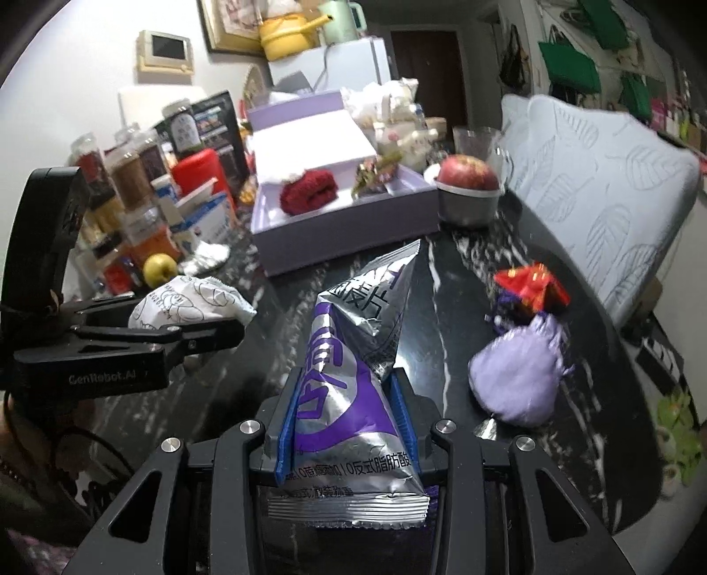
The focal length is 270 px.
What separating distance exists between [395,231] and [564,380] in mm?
239

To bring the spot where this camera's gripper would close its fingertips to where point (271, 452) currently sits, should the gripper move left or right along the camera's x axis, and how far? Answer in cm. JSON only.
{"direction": "left", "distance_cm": 2.3}

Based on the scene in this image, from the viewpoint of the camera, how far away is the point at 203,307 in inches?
5.70

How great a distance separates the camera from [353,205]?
280mm

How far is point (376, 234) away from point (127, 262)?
0.38 metres

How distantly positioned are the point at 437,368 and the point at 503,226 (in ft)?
0.79

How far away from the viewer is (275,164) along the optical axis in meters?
0.45

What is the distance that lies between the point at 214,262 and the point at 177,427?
0.787 ft

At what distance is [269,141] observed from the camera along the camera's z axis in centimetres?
49.2

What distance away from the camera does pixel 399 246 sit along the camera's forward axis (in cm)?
30.9

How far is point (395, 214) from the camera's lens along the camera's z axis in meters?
0.30

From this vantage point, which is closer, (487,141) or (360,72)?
(487,141)

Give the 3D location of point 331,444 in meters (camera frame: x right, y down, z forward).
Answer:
(-0.005, 0.042, 0.073)

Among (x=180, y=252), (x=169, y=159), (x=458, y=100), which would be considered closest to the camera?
(x=180, y=252)

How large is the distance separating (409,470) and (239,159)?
626mm

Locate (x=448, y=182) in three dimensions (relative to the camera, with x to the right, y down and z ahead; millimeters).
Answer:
(117, -138, 279)

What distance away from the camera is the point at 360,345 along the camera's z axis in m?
0.11

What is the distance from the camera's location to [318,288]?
0.28m

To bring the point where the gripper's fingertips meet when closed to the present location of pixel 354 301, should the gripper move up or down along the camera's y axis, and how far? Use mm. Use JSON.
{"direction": "up", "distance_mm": 37}

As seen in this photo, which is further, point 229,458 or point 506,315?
point 506,315

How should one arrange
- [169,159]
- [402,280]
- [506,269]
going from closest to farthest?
1. [402,280]
2. [506,269]
3. [169,159]

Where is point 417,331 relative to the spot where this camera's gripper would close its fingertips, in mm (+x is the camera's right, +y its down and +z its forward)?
(55, -13, 82)

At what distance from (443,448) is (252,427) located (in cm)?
6.0

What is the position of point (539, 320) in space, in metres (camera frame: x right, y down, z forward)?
(0.136, 0.013, 0.158)

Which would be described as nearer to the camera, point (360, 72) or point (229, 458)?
point (229, 458)

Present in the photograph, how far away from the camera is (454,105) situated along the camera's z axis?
279.6 cm

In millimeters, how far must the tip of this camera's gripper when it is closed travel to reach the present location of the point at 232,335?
76
